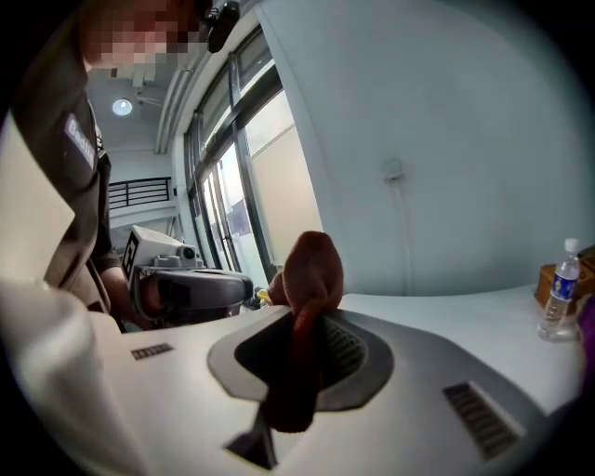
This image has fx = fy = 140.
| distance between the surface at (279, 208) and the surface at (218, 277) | 121.0 centimeters |
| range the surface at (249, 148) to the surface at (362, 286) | 169.3 centimeters |
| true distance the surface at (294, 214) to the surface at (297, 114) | 73.4 centimeters |
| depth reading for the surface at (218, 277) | 10.2 centimeters |
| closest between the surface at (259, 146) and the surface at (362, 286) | the surface at (362, 286) |
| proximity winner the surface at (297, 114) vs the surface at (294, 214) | the surface at (297, 114) |
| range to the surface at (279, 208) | 126.8 centimeters |
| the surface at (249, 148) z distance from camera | 137.5 centimeters |
